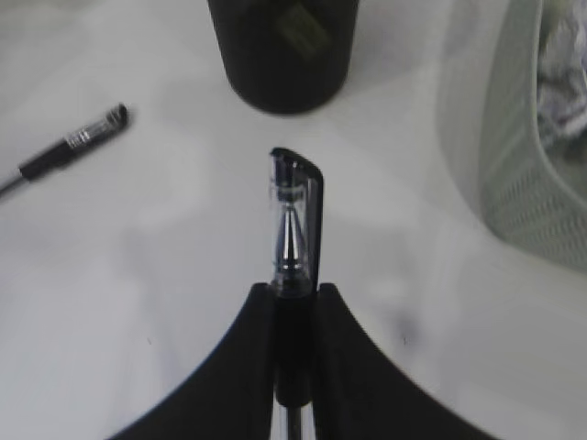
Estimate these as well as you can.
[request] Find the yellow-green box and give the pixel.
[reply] I can't spot any yellow-green box.
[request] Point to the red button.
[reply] I don't see any red button in this image.
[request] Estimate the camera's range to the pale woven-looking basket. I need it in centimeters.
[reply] 19.0cm.
